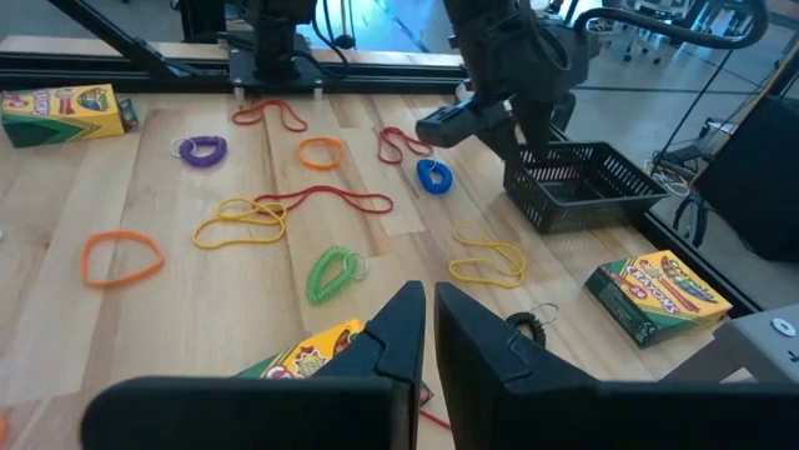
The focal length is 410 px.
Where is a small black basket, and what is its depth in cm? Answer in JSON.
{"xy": [578, 189], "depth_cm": 50.8}
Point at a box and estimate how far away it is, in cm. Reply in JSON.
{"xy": [658, 299], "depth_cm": 34.2}
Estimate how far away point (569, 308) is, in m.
0.36
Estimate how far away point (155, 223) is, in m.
0.36
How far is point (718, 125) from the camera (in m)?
2.61
